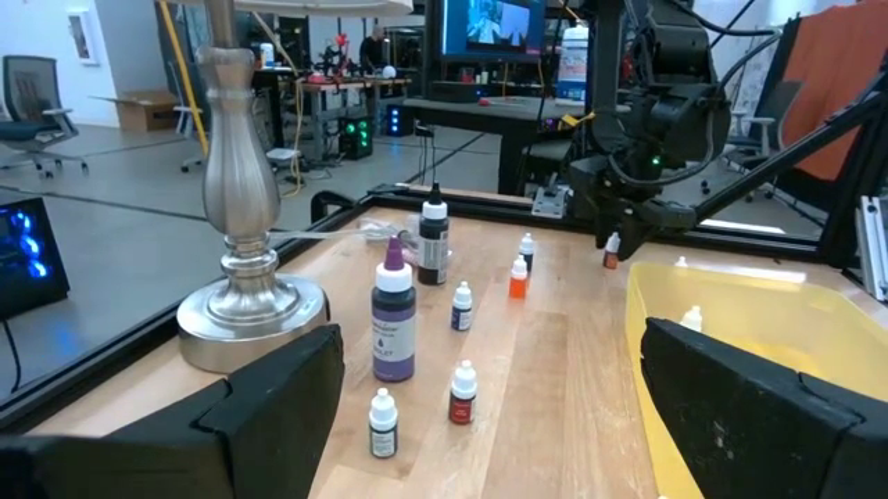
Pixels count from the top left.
The side-to-side move that centers the gripper on the small bottle seen at (383,410) is 5 cm to the left.
The TCP must translate sideways to align with the purple bottle seen at (393,291), by 5 cm to the left.
The distance separating the yellow bin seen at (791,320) from the fingertips is 44 cm.
The small bottle seen at (383,410) sits 28 cm from the camera.
The range from the camera to the purple bottle seen at (393,291) is 33 cm.
In image space, the end effector points at the small bottle seen at (383,410) after moving down.
